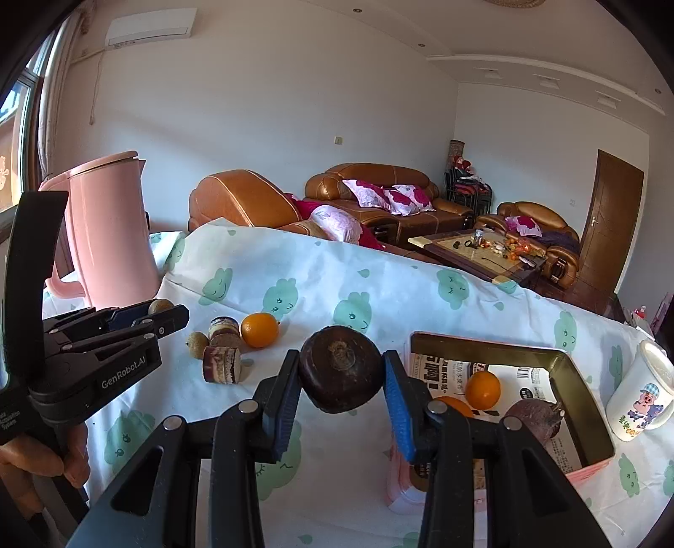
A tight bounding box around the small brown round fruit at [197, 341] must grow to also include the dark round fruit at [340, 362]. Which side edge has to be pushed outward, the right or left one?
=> Right.
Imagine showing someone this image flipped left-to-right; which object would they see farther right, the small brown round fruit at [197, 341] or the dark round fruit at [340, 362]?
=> The small brown round fruit.
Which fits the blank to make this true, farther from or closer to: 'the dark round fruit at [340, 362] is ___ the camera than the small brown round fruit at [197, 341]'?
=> Closer to.
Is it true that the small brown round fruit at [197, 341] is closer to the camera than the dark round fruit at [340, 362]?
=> No.
